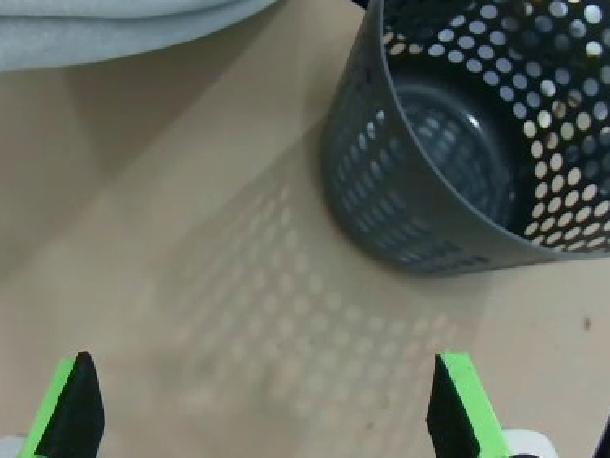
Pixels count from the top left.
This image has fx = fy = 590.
Input: Is it pixel [550, 207] or pixel [375, 83] that's closer to the camera? Reply in plain English.
Output: From the camera's viewpoint, the closer of pixel [550, 207] and pixel [375, 83] is pixel [375, 83].
Input: Farther one, pixel [328, 382] or pixel [477, 432]? Reply in plain English.
Output: As for pixel [328, 382] and pixel [477, 432], the farther away is pixel [328, 382].
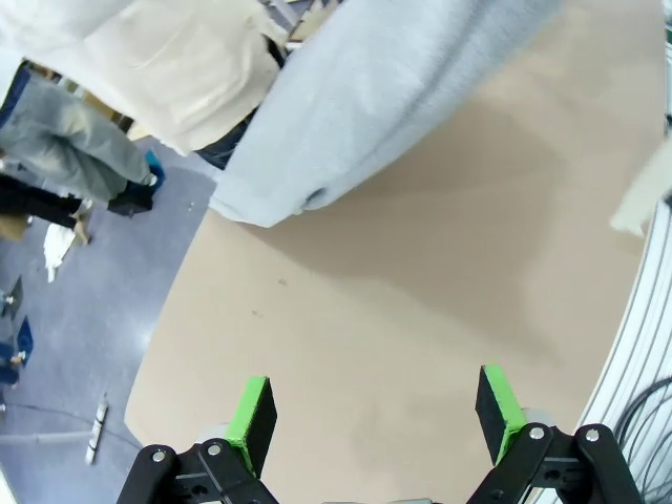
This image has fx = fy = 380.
Input: Is it pixel [214, 59] or pixel [145, 280] that's closer to the camera? Reply in plain English.
Output: From the camera's viewpoint, the closer of pixel [214, 59] and pixel [145, 280] is pixel [214, 59].
Input: Farther one, pixel [75, 232] or pixel [401, 327]? Reply in plain English.
Output: As for pixel [75, 232] and pixel [401, 327], the farther away is pixel [75, 232].
